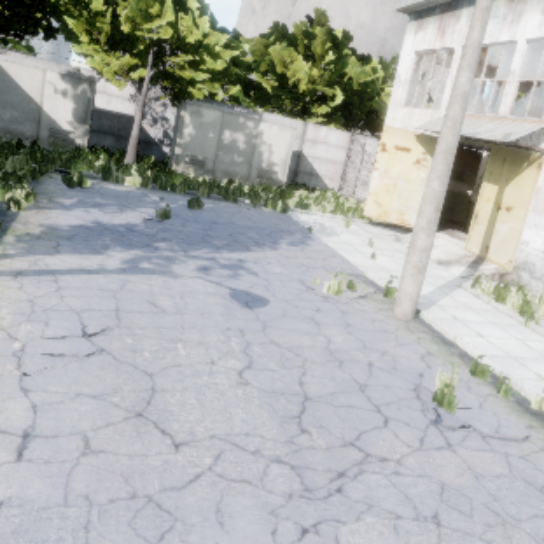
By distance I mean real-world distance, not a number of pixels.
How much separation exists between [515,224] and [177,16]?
14987 millimetres

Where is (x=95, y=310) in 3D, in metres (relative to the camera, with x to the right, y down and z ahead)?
(-2.65, 0.59, 9.21)

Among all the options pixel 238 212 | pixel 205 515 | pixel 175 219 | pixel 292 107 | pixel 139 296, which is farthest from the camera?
pixel 292 107

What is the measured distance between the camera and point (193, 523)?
497 centimetres

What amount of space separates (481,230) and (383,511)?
51.3 feet

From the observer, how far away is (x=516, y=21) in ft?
60.7

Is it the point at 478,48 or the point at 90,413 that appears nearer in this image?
the point at 90,413

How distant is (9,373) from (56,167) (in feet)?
52.9

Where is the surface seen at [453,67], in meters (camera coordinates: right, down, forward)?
(7.57, -8.46, 22.07)

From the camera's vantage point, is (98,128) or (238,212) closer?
(238,212)

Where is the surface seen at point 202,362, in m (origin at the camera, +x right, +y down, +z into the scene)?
(-0.91, 1.25, 8.03)

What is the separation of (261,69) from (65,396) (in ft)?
89.4

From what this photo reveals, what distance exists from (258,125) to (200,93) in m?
3.12

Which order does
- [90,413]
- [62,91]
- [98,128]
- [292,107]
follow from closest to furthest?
[90,413] < [62,91] < [98,128] < [292,107]

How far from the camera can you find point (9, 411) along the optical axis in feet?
20.3

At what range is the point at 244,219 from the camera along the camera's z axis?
19.3 metres

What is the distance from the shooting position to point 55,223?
14.0 meters

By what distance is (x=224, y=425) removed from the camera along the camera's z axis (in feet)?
21.5

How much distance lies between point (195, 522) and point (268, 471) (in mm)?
1053

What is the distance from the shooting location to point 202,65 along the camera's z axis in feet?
78.4

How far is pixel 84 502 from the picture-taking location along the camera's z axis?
505 centimetres

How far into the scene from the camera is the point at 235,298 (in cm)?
1102

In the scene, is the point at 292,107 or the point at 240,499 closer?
the point at 240,499
